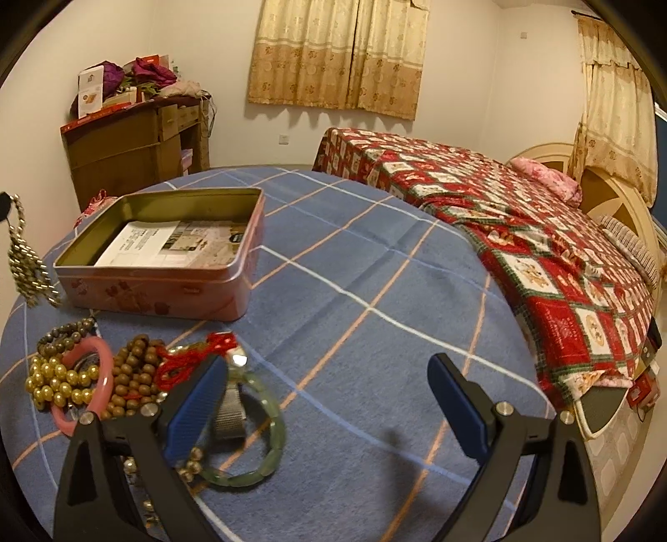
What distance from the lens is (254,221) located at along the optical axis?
212 mm

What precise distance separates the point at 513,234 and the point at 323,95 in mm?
2080

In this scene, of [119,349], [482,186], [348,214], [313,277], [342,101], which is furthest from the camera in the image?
[342,101]

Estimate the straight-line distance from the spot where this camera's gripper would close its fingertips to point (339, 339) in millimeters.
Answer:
53

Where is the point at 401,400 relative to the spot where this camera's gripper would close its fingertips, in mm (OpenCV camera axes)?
(47, 37, 16)

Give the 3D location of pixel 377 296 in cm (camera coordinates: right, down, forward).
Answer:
(4.5, 1.0, 21.8)

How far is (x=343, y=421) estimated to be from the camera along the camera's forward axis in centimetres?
13.4

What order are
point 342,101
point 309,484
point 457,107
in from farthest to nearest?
point 457,107
point 342,101
point 309,484

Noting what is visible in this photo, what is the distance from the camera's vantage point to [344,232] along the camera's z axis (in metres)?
0.30

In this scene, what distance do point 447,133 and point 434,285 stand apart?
2789mm

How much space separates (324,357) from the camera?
0.17 m

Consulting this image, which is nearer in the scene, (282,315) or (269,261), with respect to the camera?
(282,315)

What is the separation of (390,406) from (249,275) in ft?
0.47

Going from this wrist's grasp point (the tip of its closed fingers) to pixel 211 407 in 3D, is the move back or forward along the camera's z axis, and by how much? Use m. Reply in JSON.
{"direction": "back", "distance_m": 0.044}

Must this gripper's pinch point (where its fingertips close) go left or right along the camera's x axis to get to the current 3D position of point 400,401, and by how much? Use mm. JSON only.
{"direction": "right", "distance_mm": 46}

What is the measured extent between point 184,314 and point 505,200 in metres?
0.76

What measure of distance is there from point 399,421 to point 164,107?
135.7 centimetres

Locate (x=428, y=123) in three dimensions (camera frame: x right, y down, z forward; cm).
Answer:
(105.5, -164.2, 207.9)

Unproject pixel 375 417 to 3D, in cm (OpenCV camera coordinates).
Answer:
(3.0, 8.0, 13.6)

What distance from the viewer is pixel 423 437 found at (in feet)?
0.41

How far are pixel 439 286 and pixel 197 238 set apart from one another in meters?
0.26

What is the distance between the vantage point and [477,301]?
0.707ft

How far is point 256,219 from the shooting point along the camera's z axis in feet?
0.72

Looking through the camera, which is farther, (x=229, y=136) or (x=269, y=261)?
(x=229, y=136)

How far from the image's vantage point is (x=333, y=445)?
0.400 ft

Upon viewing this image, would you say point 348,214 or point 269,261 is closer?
point 269,261

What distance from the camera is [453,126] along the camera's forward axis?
2105 mm
